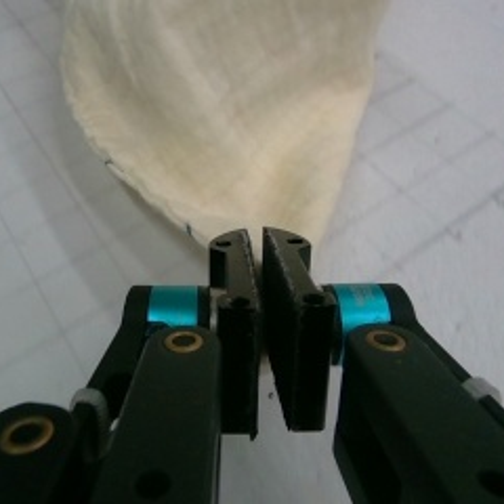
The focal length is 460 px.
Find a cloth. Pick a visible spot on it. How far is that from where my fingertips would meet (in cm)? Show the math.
Where the fingertips would meet: at (243, 278), depth ≈ 11.2 cm
Cloth: at (219, 87), depth ≈ 16.3 cm
Ahead = object depth - fingertip depth = 16.3 - 11.2 = 5.1 cm
Right of the fingertips ≈ -0.5 cm
Down from the fingertips ≈ -6.5 cm
Distance = √(ahead² + right² + down²) = √(5.1² + (-0.5)² + (-6.5)²) = 8.3 cm
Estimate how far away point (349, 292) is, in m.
0.081
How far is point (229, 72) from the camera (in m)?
0.164
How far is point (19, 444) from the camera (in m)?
0.054
